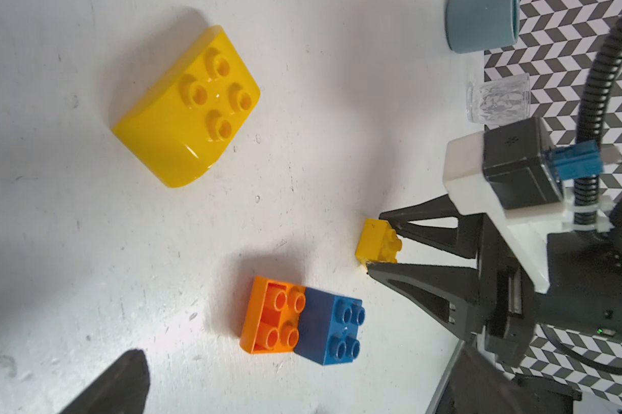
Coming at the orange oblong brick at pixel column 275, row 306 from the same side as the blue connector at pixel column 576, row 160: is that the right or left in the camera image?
Right.

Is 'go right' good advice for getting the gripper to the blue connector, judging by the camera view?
Yes.

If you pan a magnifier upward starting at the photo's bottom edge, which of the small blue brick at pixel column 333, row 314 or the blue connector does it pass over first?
The small blue brick.

